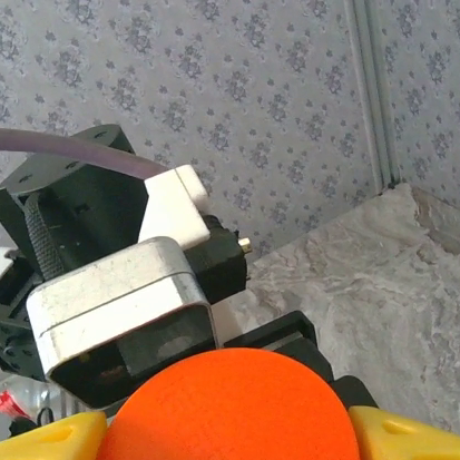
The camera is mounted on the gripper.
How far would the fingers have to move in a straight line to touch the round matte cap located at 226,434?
1.7 centimeters
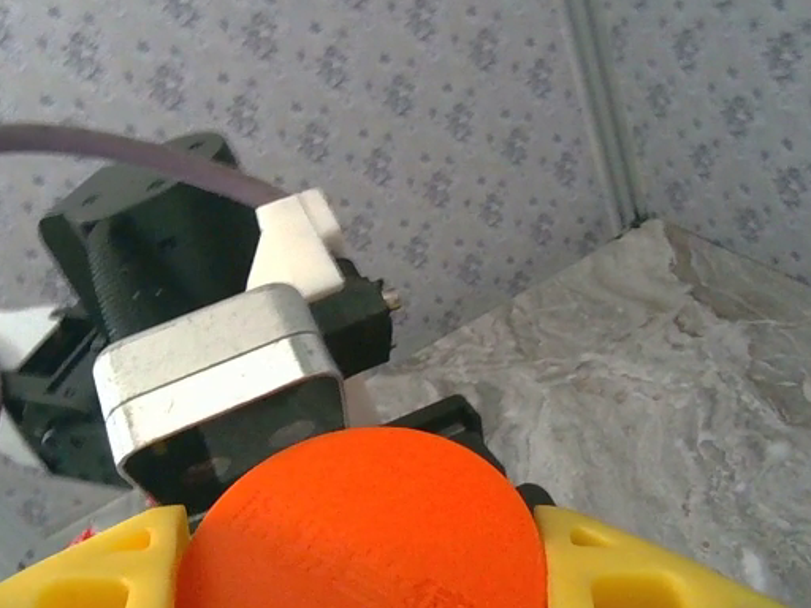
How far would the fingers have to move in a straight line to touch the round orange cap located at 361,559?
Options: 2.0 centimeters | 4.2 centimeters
2.0 centimeters
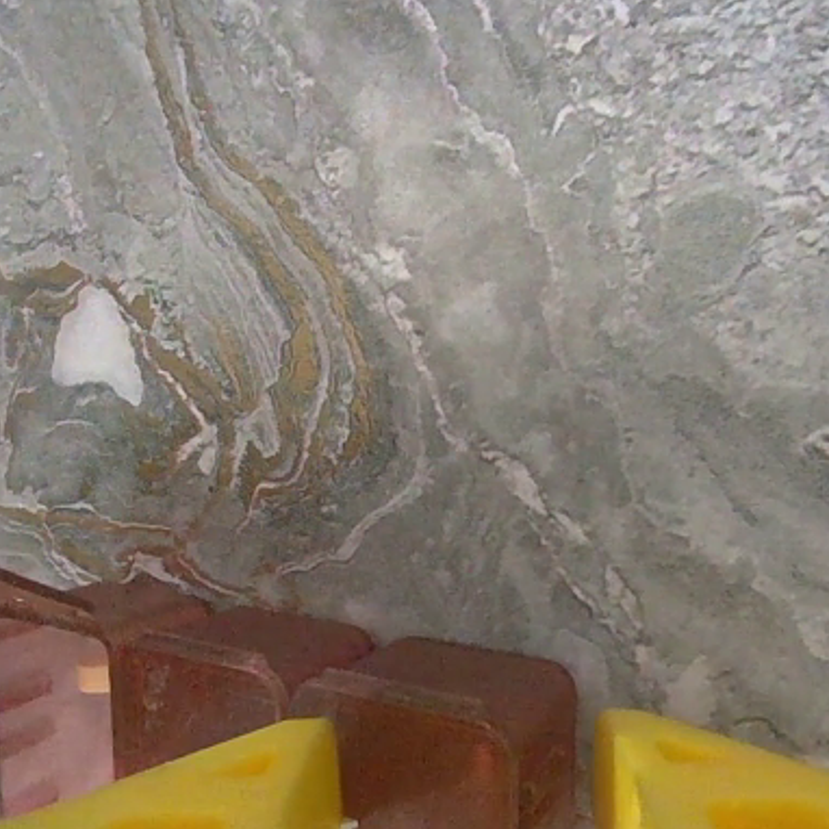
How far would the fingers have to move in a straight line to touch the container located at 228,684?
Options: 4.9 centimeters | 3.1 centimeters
3.1 centimeters
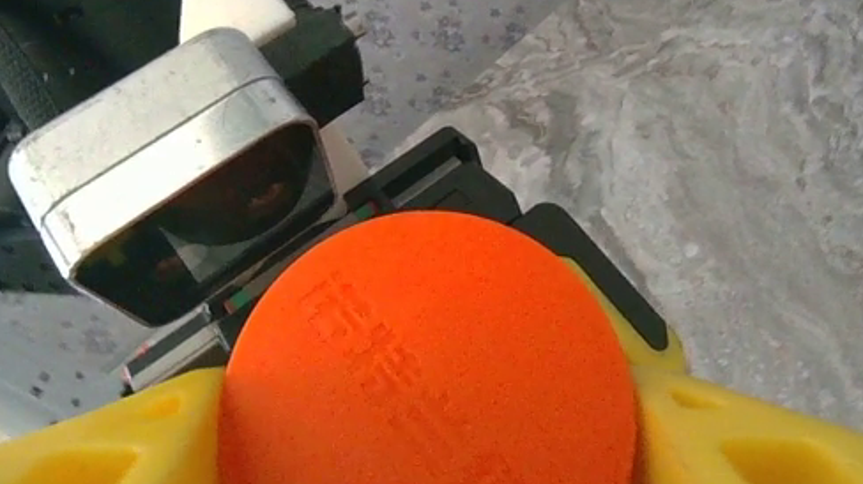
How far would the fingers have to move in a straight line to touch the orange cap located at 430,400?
1.7 centimeters
